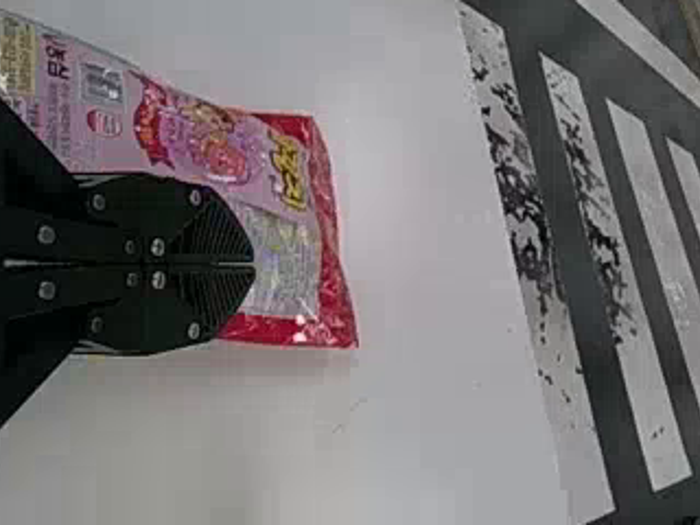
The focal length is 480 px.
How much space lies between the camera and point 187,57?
35.0 centimetres

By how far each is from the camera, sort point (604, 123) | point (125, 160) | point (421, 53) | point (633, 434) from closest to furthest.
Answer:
point (125, 160) → point (421, 53) → point (633, 434) → point (604, 123)

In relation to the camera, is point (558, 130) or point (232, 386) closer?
point (232, 386)

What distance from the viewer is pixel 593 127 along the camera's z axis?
8.747 ft

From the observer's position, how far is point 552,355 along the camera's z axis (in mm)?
1726

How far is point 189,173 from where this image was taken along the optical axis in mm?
249

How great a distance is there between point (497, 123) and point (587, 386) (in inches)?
46.26

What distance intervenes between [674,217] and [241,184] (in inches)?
139.70

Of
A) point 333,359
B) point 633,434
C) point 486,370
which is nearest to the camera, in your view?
point 333,359

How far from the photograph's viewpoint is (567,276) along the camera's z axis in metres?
1.970

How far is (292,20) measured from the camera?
1.385 feet

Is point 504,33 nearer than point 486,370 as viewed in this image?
No

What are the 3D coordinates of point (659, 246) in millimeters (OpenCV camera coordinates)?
(1873, -99, 2680)

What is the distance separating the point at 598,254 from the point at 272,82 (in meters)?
2.209

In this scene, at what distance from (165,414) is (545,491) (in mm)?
331

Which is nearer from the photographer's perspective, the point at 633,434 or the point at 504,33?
the point at 633,434

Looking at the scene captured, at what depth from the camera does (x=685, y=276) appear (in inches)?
109.39

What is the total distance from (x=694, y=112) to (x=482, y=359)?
5.297 metres

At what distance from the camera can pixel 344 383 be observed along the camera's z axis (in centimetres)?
33.1

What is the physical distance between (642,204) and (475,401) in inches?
115.19

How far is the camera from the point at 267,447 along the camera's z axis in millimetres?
289

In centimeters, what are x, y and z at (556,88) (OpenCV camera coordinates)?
(115.8, -97.7, 254.0)

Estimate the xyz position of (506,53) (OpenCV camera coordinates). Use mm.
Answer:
(791, -1058, 2317)
